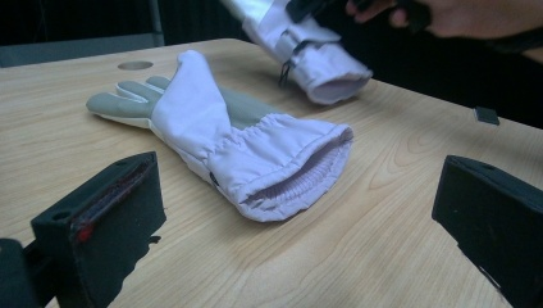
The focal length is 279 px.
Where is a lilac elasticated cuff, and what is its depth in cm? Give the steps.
Position in the image: (250, 140)
Edges: (263, 119), (309, 204)
Span in the image = sqrt((309 - 263)^2 + (204 - 119)^2) = 97 px
Physical span ≈ 7.2 cm
Depth = focal length * physical span / span in the image = 279 * 7.2 / 97 = 20.7 cm
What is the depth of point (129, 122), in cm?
25.0
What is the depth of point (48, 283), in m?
0.054
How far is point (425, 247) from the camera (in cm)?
16.3
